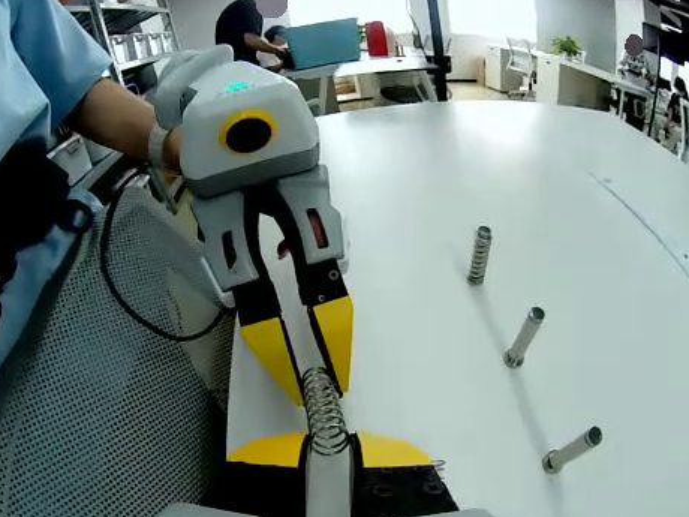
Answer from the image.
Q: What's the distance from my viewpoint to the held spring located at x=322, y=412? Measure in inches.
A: 4.8 in.
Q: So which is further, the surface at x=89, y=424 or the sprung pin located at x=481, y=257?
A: The sprung pin located at x=481, y=257.
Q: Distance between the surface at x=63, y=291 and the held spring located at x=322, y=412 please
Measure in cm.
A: 21.3 cm.
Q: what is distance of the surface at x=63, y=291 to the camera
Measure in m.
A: 0.169 m.
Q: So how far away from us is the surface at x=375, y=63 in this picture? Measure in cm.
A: 99.1 cm.
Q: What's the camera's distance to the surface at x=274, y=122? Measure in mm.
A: 139 mm.
